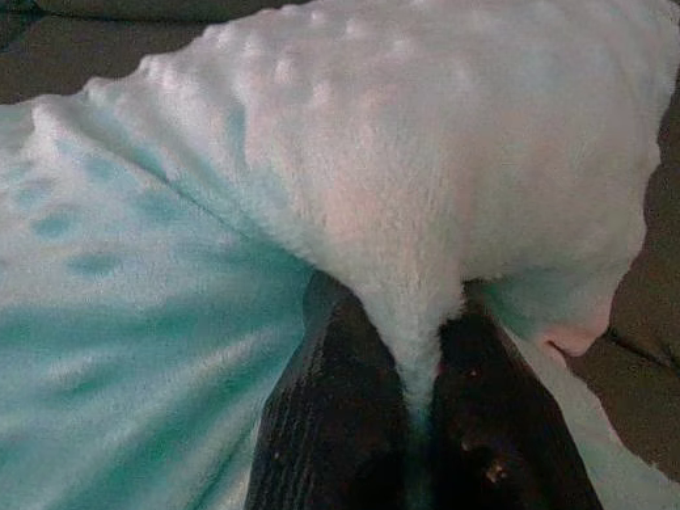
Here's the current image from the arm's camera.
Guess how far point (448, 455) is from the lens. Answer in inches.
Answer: I'd say 2.4 inches.
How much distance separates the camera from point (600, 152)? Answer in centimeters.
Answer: It's 9.9 centimeters away.
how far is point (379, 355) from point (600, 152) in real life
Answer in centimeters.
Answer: About 6.4 centimeters.
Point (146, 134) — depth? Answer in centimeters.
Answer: Its depth is about 11.7 centimeters.
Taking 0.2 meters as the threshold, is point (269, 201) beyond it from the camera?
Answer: No.
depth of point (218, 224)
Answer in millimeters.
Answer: That's 100 millimeters.
